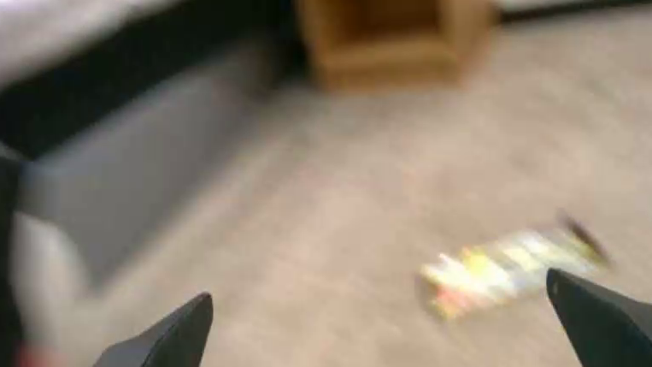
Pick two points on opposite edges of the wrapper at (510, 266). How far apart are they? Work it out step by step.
True span: about 21.2 cm
Edges: (426, 294), (596, 239)
Span in pixels = sqrt((596 - 426)^2 + (294 - 239)^2) = 179 px
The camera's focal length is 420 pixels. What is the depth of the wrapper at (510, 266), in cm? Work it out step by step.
Distance = focal length * true span / span in pixels = 420 * 21.2 / 179 = 49.7 cm
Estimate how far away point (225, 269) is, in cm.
68.4
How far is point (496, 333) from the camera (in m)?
0.459
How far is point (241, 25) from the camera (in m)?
1.026
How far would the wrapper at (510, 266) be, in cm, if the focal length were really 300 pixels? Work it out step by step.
Distance = focal length * true span / span in pixels = 300 * 21.2 / 179 = 35.5 cm
